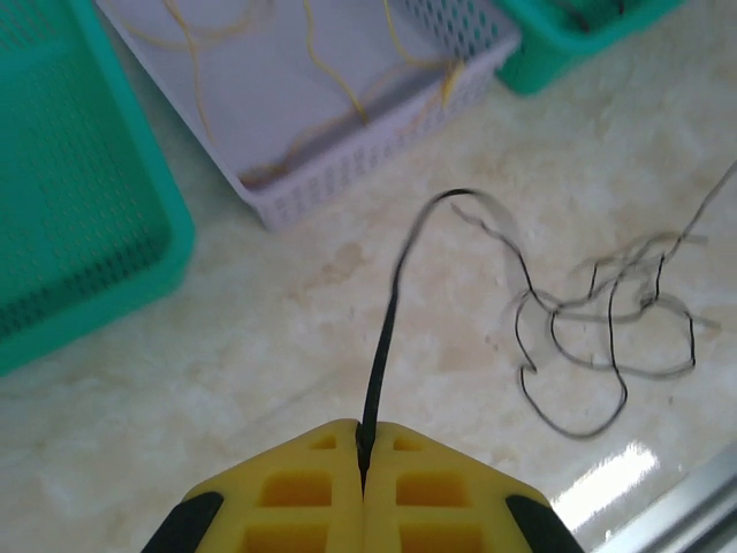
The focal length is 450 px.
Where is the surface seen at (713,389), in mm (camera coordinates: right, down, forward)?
(276, 86, 351)

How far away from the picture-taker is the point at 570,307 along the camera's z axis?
14.53 inches

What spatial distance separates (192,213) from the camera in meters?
0.387

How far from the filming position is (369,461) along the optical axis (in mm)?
74

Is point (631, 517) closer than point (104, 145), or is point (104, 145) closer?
point (631, 517)

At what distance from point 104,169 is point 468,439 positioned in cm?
37.9

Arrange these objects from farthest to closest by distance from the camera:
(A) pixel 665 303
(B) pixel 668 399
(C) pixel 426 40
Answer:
(C) pixel 426 40, (A) pixel 665 303, (B) pixel 668 399

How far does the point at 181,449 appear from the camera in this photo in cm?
33.2

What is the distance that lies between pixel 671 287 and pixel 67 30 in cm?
58.6

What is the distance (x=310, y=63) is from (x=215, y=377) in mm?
300

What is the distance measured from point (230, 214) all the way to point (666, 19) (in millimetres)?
480

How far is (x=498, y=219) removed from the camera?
0.391 m

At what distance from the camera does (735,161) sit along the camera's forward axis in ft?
1.352

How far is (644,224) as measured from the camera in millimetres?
392

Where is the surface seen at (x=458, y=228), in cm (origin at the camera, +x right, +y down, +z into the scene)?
(8.4, -4.4, 38.8)

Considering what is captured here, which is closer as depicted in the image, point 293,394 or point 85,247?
point 293,394

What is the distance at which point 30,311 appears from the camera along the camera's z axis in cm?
35.7

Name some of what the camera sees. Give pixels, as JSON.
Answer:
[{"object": "black cable", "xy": [385, 324]}]
